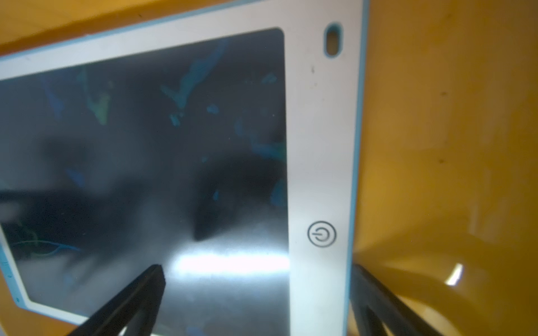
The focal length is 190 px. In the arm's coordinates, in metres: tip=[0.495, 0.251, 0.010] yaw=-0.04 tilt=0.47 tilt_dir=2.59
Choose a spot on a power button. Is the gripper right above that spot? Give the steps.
Power button: at (322, 232)
Going straight down, the gripper lands at: (260, 273)
Gap right in the picture ≈ 0.027 m
Gap up in the picture ≈ 0.025 m
Picture right, in the arm's axes = (cos(yaw), sin(yaw)) = (cos(-0.04), sin(-0.04)) = (0.999, -0.040)
Picture up, in the arm's axes = (-sin(yaw), cos(yaw)) = (0.040, 0.999)
Move = gap right * picture right + gap up * picture up = 0.027 * (0.999, -0.040) + 0.025 * (0.040, 0.999) = (0.028, 0.024) m
Target = tip + move = (0.495, 0.251) + (0.028, 0.024) = (0.523, 0.275) m
Length of the move = sqrt(0.028^2 + 0.024^2) = 0.037 m
Lined up (within 0.02 m)? 0.037 >= 0.02, so no
